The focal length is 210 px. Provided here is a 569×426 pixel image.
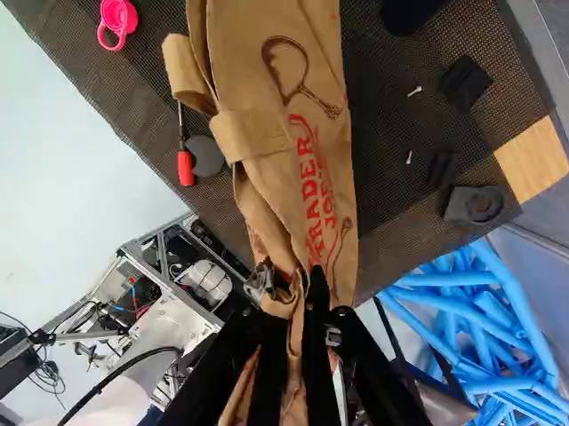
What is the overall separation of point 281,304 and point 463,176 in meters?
0.42

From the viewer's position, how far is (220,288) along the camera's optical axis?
76.6cm

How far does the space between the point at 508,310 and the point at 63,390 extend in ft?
11.25

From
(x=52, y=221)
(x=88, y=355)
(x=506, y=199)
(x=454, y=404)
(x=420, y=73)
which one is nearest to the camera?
(x=420, y=73)

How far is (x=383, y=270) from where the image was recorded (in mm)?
452

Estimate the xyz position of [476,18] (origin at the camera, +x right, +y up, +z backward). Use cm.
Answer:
(27.0, 30.2, -29.6)

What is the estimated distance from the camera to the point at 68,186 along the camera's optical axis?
1175mm

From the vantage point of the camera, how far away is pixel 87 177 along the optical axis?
1147 mm

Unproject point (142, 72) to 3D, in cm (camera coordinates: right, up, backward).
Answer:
(-26.6, 26.4, -36.6)

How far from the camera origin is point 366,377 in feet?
0.31

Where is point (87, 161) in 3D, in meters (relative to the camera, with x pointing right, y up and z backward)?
(-1.109, 0.322, -1.119)

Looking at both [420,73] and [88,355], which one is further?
[88,355]

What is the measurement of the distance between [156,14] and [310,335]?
51.5 centimetres

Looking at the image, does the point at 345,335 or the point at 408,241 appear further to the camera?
the point at 408,241

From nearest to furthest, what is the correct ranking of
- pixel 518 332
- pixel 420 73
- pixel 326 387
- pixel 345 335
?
1. pixel 326 387
2. pixel 345 335
3. pixel 420 73
4. pixel 518 332

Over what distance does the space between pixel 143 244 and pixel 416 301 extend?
3.883 feet

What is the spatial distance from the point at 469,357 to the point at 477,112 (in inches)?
56.47

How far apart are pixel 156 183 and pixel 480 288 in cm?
172.0

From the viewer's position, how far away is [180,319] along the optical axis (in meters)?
0.65

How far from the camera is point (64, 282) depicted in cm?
140.9

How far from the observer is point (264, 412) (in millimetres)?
79

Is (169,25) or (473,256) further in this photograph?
(473,256)

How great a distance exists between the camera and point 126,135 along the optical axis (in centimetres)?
40.7
